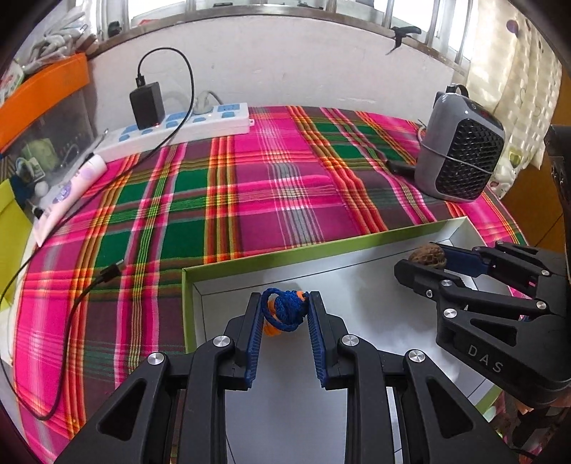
The distance of the grey fan heater at (460, 150) from the walnut at (428, 257) is about 0.138 metres.
The distance of the surface at (223, 88) from the shallow green-rimmed box at (271, 257) is about 0.410 metres.
The distance of the white power strip at (171, 129) from the black charger at (146, 104) is about 0.060 metres.
The distance of the surface at (172, 308) from the surface at (254, 94) is about 0.429 metres.
The distance of the surface at (365, 279) from the surface at (270, 295) is about 0.073 metres.
